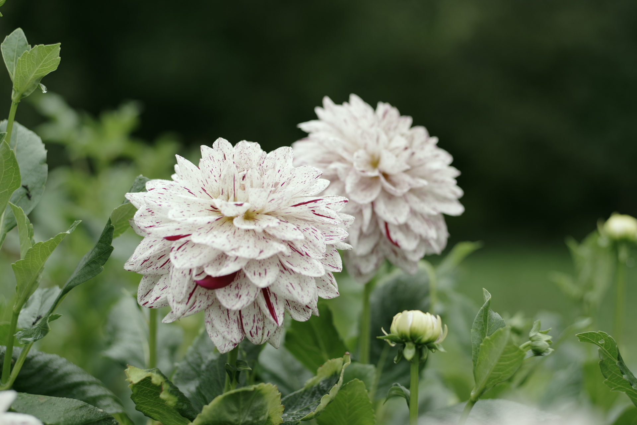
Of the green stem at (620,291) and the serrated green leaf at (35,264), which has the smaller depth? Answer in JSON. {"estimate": "serrated green leaf"}
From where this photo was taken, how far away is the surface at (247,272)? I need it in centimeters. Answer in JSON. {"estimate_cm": 42.4}
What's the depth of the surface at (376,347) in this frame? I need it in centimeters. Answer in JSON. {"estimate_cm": 63.5}
